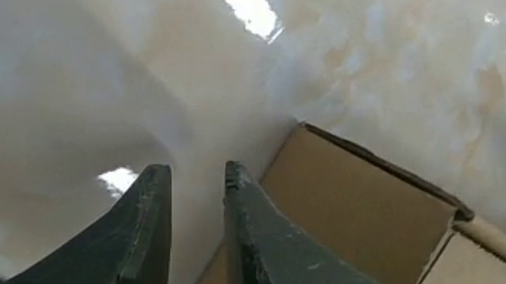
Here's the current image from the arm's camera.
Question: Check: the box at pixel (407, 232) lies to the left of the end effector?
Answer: nope

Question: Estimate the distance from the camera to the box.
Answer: I'd say 5.3 in.

